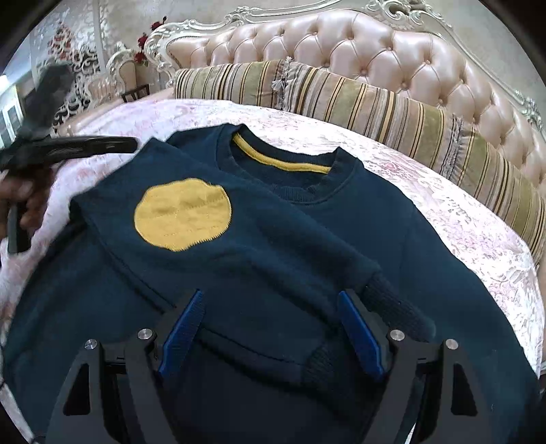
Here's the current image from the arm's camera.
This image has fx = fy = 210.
Which is the more distant of the point at [170, 151] and the point at [112, 234]? Tell me briefly. Answer: Farther: the point at [170, 151]
The point at [249, 363] and the point at [414, 135]: which one is nearer to the camera? Answer in a sentence. Answer: Pretty sure it's the point at [249, 363].
Would the point at [157, 81] be more than 250 cm from the camera in this shot? Answer: No.
